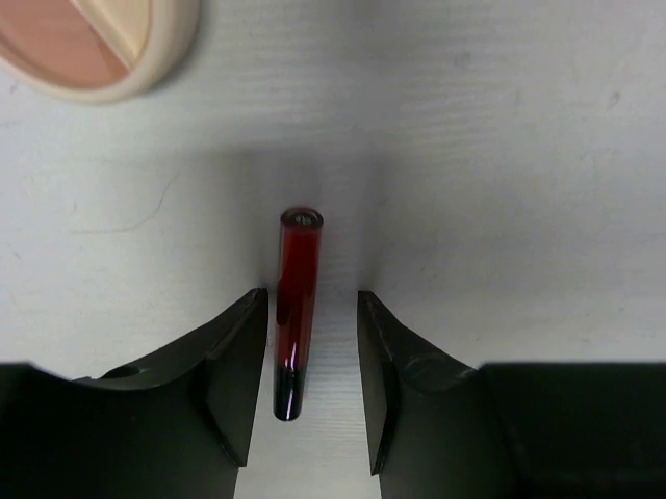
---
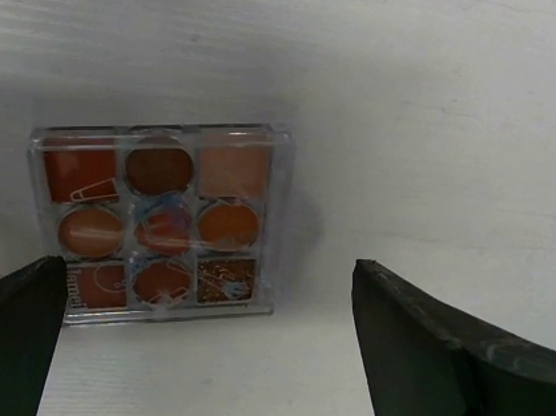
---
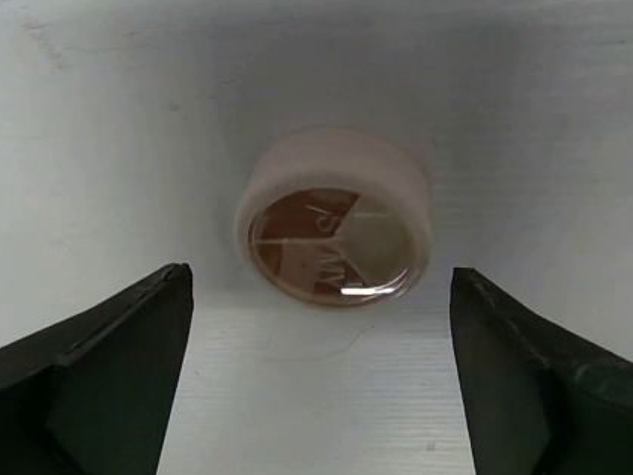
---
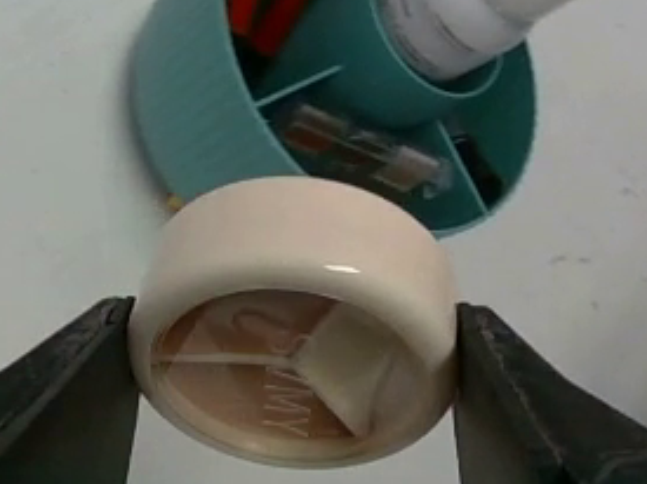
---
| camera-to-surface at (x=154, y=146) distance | 35.1 centimetres |
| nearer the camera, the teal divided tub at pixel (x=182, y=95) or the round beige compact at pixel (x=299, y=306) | the round beige compact |
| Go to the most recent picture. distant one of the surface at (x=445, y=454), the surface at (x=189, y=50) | the surface at (x=445, y=454) |
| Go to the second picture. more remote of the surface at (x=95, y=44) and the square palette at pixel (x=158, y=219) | the square palette at pixel (x=158, y=219) |
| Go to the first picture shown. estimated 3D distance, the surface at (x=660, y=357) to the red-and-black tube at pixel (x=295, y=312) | 14.7 centimetres |
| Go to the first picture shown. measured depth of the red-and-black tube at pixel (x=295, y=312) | 14.4 centimetres |
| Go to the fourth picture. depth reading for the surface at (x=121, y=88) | 37.7 centimetres |
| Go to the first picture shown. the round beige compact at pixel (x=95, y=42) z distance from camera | 8.9 centimetres |
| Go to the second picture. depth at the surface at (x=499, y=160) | 17.3 centimetres |
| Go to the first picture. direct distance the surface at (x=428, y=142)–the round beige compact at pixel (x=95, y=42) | 8.4 centimetres |
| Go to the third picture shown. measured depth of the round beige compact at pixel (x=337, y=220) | 14.0 centimetres |
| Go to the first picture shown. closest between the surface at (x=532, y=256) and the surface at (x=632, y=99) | the surface at (x=632, y=99) |
